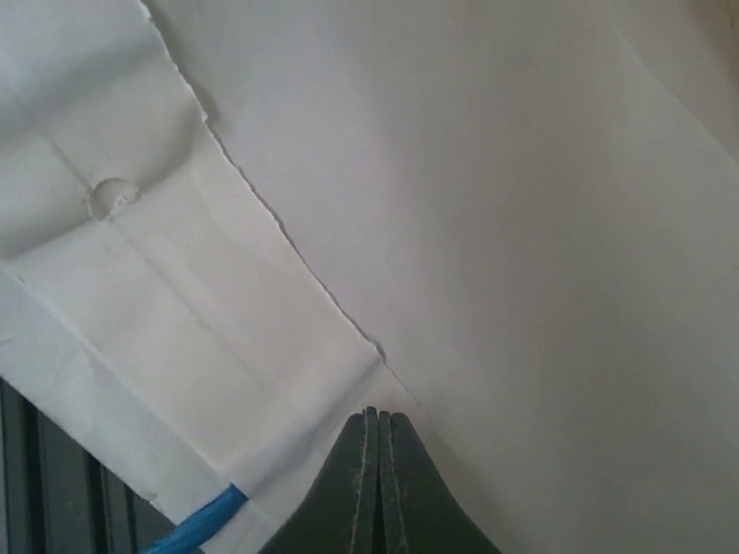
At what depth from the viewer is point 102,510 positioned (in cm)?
23.9

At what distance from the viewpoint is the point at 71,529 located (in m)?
0.236

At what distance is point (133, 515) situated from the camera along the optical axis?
24.0 centimetres

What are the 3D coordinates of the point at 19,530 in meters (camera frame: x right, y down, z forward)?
(-0.179, 0.130, 0.231)

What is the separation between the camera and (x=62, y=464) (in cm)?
24.2

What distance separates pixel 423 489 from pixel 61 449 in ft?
0.845

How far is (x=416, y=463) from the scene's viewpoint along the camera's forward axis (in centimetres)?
7.1

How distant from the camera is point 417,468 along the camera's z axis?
7.0 cm

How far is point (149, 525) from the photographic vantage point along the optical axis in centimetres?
23.9

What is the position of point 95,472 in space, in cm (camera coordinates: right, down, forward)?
(-14.6, 10.6, 24.3)

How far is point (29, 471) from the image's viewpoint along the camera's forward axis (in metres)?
0.239

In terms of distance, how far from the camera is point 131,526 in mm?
239

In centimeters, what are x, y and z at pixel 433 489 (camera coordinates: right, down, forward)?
(1.0, 3.0, 6.4)
